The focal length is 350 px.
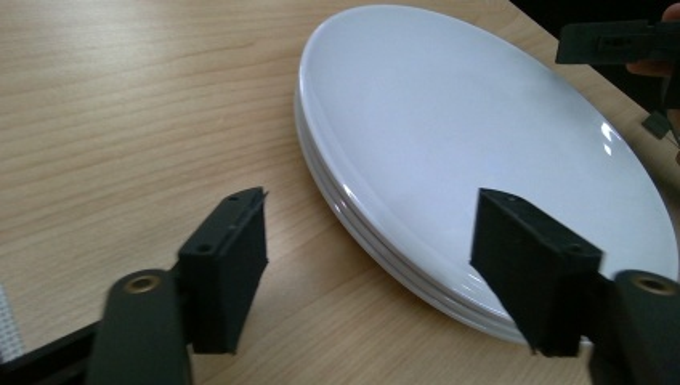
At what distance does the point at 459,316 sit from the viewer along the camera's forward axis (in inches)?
5.07

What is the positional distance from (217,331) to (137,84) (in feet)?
0.440

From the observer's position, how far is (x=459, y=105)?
21.0cm

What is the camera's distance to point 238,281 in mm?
75

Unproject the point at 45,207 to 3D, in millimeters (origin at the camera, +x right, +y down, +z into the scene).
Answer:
(-98, 5, 115)

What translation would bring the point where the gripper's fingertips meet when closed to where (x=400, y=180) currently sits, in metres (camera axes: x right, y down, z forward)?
(0.018, -0.013, 0.047)

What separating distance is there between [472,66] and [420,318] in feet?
0.559

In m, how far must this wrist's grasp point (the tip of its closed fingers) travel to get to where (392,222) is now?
0.017

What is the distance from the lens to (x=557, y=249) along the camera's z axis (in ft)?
0.223

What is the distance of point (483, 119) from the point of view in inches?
8.32

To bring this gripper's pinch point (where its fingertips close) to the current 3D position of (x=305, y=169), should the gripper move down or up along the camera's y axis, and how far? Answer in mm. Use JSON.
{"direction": "up", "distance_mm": 18}

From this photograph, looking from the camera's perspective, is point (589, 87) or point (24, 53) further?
point (589, 87)

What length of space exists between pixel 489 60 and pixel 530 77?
0.031 metres

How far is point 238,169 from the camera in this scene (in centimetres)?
14.9

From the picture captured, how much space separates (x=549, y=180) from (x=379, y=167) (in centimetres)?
11.0

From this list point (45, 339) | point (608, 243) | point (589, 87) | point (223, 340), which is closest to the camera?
point (223, 340)

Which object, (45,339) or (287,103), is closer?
(45,339)

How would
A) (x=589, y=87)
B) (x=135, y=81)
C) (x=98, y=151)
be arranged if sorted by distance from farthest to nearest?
(x=589, y=87) > (x=135, y=81) > (x=98, y=151)

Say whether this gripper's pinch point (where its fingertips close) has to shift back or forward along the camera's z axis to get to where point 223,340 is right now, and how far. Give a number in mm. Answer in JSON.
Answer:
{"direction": "back", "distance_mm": 45}

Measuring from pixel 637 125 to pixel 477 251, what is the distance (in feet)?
1.059

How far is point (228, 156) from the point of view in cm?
15.0

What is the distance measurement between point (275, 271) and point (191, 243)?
0.063m

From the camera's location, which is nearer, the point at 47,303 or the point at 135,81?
the point at 47,303

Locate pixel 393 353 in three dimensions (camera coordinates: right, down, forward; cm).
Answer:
(1.9, 5.8, 12.6)

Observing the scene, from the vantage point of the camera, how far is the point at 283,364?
112 mm

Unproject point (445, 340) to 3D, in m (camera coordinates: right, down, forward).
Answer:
(0.041, 0.058, 0.136)

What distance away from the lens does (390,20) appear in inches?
7.95
